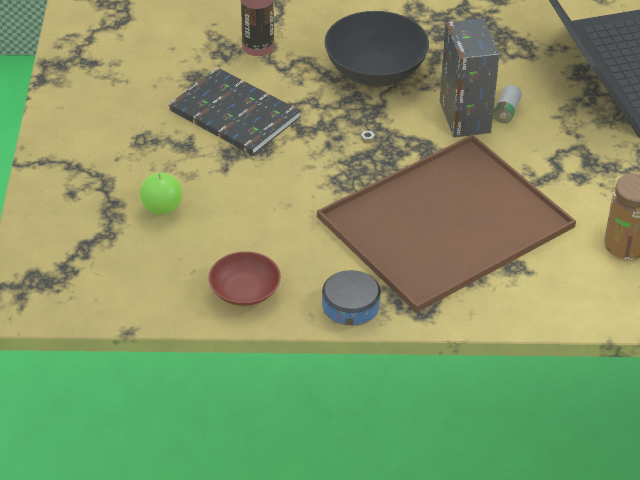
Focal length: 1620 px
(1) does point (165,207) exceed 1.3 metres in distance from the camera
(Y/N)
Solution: Y
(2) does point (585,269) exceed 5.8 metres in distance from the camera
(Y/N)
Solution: N
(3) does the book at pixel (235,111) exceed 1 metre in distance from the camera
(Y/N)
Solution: Y
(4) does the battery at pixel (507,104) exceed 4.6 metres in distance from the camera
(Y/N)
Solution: N
